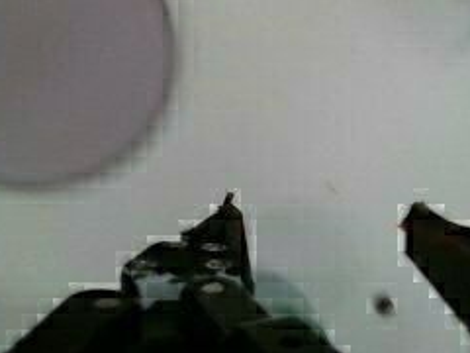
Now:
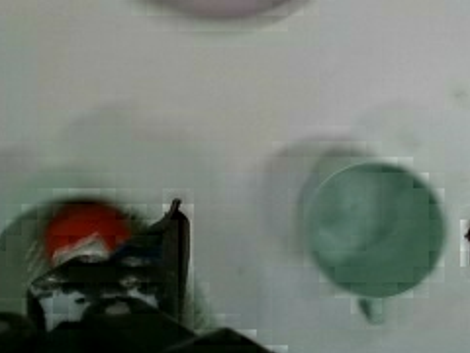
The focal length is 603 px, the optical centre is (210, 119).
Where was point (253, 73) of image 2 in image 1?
out of view
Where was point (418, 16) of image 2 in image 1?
out of view
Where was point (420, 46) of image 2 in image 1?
out of view
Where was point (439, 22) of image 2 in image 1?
out of view
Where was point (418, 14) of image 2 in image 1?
out of view
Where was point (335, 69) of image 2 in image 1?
out of view
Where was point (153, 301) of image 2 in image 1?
on the gripper
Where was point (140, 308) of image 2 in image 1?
on the gripper
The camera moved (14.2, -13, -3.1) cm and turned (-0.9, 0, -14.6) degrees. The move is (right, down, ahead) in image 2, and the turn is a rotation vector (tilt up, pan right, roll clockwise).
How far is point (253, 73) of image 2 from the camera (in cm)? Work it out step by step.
Same point in image 1: out of view, so can't triangulate
Estimated depth ≈ 56.3 cm
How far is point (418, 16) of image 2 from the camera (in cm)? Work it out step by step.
Same point in image 1: out of view, so can't triangulate
Estimated depth ≈ 56.6 cm
